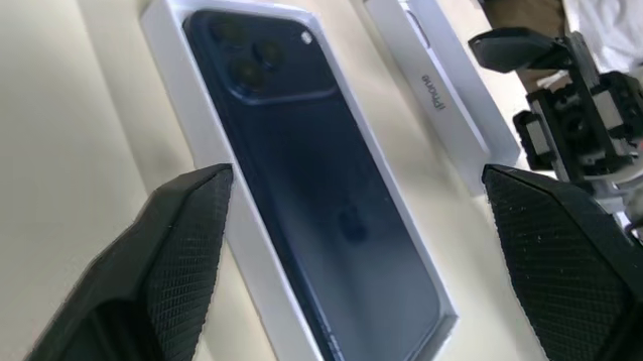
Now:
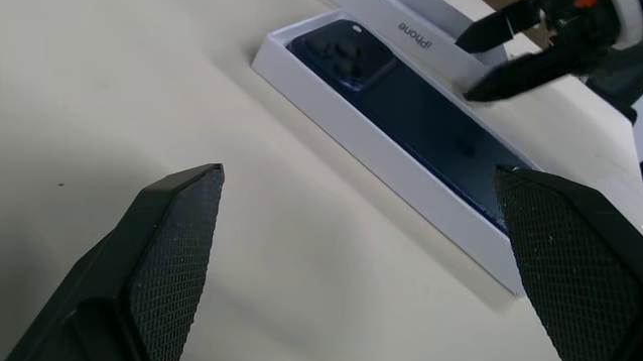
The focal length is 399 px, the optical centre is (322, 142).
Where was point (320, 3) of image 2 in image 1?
[369, 30]
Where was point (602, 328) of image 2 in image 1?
on the gripper
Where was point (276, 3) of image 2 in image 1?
[333, 22]
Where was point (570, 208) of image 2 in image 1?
on the gripper
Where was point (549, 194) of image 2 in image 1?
on the gripper
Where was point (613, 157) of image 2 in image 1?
hidden
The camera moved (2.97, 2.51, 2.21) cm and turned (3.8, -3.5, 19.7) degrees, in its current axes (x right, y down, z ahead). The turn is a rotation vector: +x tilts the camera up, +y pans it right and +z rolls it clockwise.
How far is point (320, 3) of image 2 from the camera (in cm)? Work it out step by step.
Match in image 1: (369, 30)
Lens distortion: small
With the camera's turn undone = (369, 30) rotated by (-3.8, 3.5, -19.7) degrees = (357, 44)
Disparity in y = 44 - 3 = 41 px
Pixels from centre = 44 - 142 = -98 px
Depth = (focal length × move down - pixels from centre × move ahead) / disparity = (399 × 2.51 - (-98) × 2.21) / 41 = (1001.49 - (-216.58)) / 41 = 1218.07 / 41 = 29.7 cm
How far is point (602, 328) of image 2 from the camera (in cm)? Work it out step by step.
Match in image 1: it moves with the camera, so can't triangulate
Depth by eye ≈ 6.2 cm
